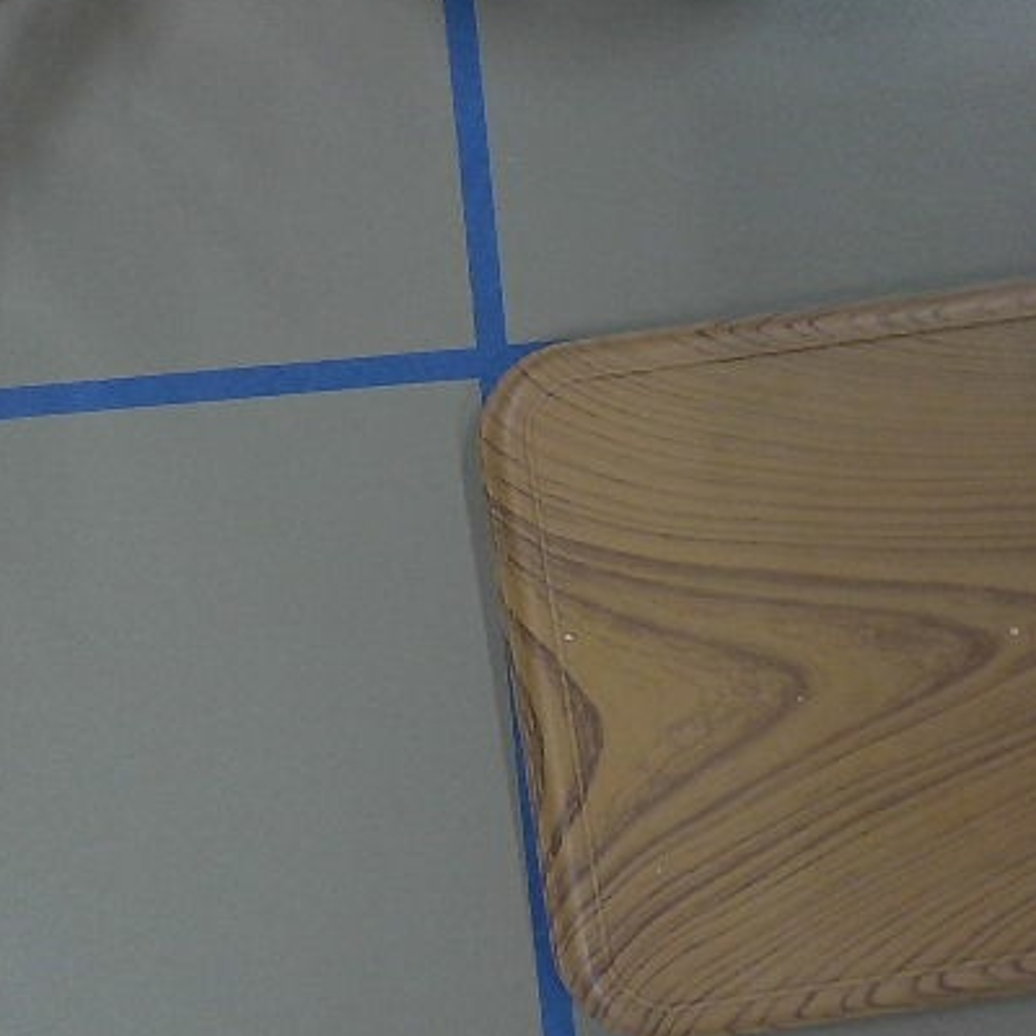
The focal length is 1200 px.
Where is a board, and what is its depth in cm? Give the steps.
Position in the image: (855, 679)
Opposite edges: (828, 315), (922, 1008)
Apparent span = sqrt((922 - 828)**2 + (1008 - 315)**2) = 699 px
True span ~ 21.1 cm
Depth = focal length * true span / apparent span = 1200 * 21.1 / 699 = 36.2 cm
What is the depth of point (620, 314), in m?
0.39
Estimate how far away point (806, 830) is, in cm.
36.3
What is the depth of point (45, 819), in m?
0.38
